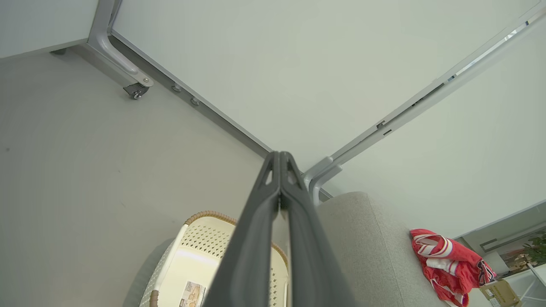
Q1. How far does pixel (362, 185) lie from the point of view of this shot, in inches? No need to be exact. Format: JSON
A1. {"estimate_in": 40}

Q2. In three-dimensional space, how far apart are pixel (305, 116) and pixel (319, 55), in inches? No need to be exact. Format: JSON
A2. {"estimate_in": 9}

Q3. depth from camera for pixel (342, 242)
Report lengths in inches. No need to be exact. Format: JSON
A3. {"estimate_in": 24}

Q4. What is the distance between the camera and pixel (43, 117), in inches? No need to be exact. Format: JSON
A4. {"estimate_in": 19}

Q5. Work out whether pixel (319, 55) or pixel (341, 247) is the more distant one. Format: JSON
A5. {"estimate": "pixel (319, 55)"}

